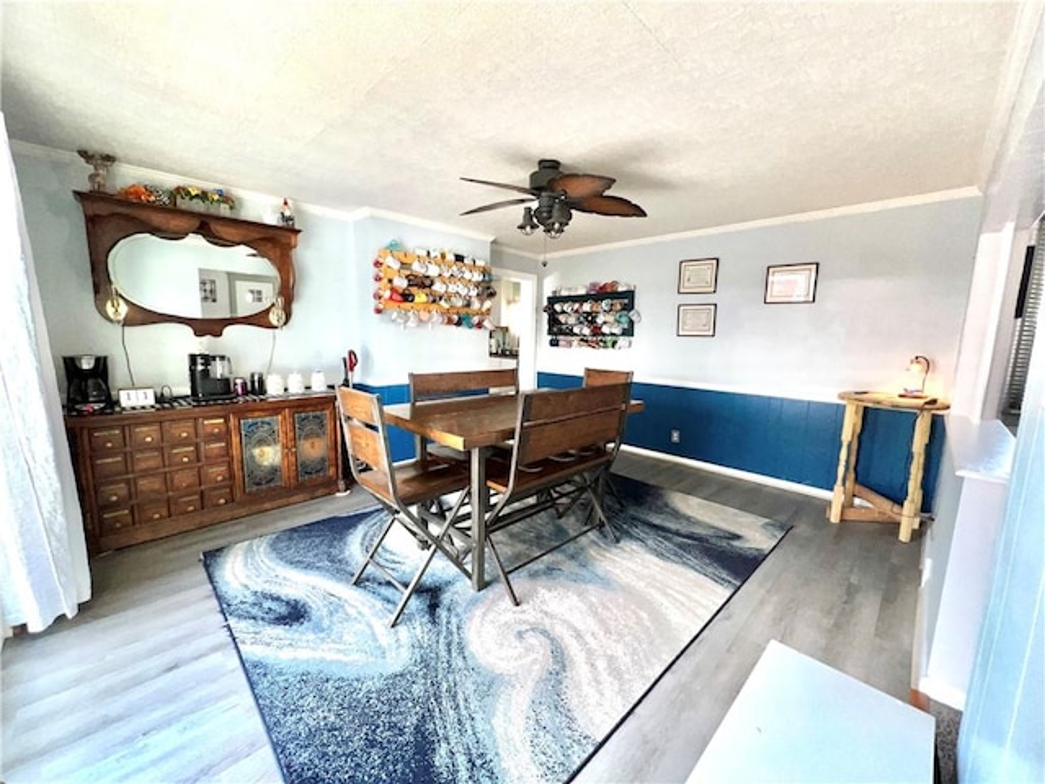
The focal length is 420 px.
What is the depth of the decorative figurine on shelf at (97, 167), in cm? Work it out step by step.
Edge pixels: (96, 151), (96, 191)
True size ≈ 23.3 cm
Size in pixels = 191 − 151 = 40 px
Depth = focal length × true size ÷ size in pixels = 420 × 23.3 ÷ 40 = 244.7 cm
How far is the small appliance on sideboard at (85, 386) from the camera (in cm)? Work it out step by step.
Edge pixels: (88, 354), (88, 412)
True size ≈ 32.7 cm
Size in pixels = 412 − 354 = 58 px
Depth = focal length × true size ÷ size in pixels = 420 × 32.7 ÷ 58 = 236.8 cm
